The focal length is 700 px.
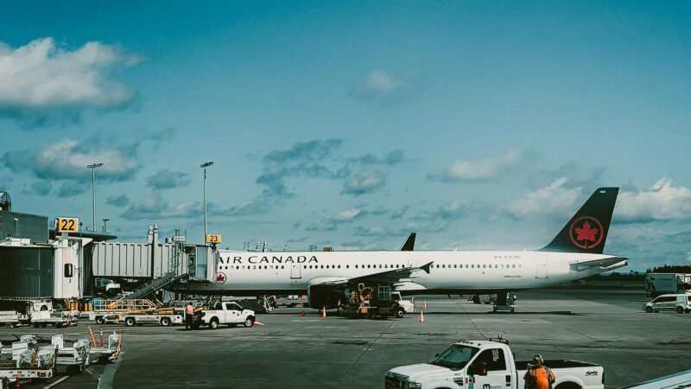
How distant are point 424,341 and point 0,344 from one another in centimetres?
1784

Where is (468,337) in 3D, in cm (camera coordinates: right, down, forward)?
(582, 675, 3303)

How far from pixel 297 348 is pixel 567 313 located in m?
33.3

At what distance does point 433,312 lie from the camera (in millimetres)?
58000

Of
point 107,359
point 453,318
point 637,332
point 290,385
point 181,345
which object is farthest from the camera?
point 453,318

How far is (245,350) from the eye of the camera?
28.4 meters

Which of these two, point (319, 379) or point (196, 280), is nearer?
point (319, 379)

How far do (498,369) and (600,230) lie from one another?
4493cm

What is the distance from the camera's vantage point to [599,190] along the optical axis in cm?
5644

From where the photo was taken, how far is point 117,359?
2564cm

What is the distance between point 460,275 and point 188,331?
79.8ft

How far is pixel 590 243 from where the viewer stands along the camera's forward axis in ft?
185

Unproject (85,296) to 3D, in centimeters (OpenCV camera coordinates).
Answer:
(-1517, 591, 4072)

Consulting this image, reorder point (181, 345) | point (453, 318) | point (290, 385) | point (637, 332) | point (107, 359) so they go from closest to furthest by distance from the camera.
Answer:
point (290, 385) < point (107, 359) < point (181, 345) < point (637, 332) < point (453, 318)

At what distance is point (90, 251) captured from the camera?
3969 cm

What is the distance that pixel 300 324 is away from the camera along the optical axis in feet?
143

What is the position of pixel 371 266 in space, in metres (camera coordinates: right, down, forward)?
(2.12, 5.80, 56.25)

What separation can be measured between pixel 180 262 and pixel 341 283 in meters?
12.7

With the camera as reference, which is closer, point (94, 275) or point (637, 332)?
point (637, 332)

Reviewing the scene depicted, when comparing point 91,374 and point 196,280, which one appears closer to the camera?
point 91,374

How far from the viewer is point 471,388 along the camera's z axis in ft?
47.6

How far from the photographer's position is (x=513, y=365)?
14.9 metres

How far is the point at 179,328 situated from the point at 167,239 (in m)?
15.0
